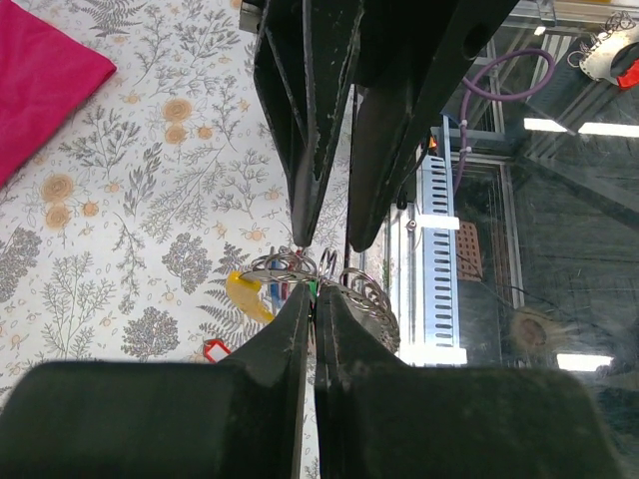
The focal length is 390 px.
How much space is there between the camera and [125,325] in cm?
42.9

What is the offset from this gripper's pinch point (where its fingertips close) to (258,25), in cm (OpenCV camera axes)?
(-2.2, -10.6, 0.4)

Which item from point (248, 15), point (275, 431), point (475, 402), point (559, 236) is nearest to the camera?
point (475, 402)

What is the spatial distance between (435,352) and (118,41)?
621mm

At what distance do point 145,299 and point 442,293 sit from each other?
0.34m

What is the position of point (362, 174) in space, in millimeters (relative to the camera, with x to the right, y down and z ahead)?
(16, -27, 149)

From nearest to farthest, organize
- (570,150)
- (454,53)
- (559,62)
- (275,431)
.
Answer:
1. (275,431)
2. (454,53)
3. (570,150)
4. (559,62)

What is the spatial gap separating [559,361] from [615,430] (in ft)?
0.28

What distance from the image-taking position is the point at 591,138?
545 millimetres

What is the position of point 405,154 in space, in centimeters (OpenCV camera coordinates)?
(2.8, -3.0, 13.0)

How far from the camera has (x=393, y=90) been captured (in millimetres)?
133

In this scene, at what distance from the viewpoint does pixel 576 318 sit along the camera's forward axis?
17.74 inches

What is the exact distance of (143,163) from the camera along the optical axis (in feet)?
1.65

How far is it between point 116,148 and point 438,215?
0.43 m

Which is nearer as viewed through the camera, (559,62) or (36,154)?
(36,154)

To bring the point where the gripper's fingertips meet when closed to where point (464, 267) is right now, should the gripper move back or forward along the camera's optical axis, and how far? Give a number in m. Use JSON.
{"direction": "forward", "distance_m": 0.318}

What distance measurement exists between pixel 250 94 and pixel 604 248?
1.676ft

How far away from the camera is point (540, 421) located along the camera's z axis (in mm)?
30

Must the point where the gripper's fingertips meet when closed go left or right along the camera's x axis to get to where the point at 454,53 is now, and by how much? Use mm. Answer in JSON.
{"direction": "right", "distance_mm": 44}

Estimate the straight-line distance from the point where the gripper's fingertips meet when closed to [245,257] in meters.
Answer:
0.32

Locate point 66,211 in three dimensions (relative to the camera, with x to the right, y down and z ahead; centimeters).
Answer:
(-31.5, -4.2, 47.4)

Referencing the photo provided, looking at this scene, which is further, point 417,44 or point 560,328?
point 560,328

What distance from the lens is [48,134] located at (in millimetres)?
499

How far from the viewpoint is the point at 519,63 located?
23.29 inches

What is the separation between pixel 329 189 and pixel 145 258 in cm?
24.0

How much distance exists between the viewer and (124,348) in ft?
1.38

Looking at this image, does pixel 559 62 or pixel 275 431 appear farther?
pixel 559 62
